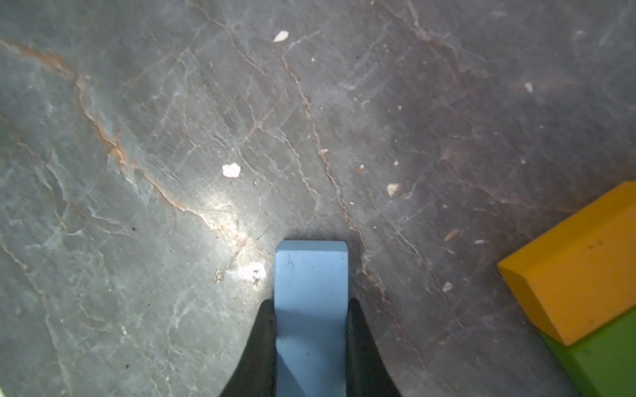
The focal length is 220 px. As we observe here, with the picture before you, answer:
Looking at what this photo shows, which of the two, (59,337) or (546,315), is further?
(59,337)

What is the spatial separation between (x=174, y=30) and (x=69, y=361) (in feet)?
0.511

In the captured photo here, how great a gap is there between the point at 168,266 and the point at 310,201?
0.073 meters

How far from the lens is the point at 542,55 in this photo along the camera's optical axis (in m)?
0.093

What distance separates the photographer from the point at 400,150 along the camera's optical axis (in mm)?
97

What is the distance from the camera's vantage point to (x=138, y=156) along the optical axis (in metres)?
0.103

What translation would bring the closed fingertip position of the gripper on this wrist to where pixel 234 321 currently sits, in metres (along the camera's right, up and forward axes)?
(-0.037, -0.005, 0.008)

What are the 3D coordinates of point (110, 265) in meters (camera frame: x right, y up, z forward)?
(-0.096, -0.033, 0.105)

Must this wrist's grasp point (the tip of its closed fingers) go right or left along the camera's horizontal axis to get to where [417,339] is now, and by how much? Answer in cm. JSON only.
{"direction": "right", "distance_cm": 4.6}

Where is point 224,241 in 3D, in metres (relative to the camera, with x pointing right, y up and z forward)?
(-0.041, -0.021, 0.102)

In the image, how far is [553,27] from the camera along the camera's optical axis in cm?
9.2

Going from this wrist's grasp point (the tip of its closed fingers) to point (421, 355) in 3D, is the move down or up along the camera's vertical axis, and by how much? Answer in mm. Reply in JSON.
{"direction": "down", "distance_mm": 18}

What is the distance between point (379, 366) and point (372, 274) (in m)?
0.040

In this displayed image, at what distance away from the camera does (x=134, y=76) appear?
10.2 cm

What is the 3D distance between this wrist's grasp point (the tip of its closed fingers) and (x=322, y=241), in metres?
0.031

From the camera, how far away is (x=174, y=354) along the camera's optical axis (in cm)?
10.5

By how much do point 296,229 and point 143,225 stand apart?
0.072 m

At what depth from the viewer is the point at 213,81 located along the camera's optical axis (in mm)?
101

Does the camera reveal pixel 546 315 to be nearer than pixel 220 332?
Yes

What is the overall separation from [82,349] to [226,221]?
9.3 centimetres

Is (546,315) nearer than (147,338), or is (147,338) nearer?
(546,315)

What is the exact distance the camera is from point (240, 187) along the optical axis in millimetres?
101

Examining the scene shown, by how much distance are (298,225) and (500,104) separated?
0.100 meters

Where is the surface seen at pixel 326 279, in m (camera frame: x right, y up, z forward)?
(0.005, -0.031, 0.084)

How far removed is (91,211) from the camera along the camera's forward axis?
10.5 cm
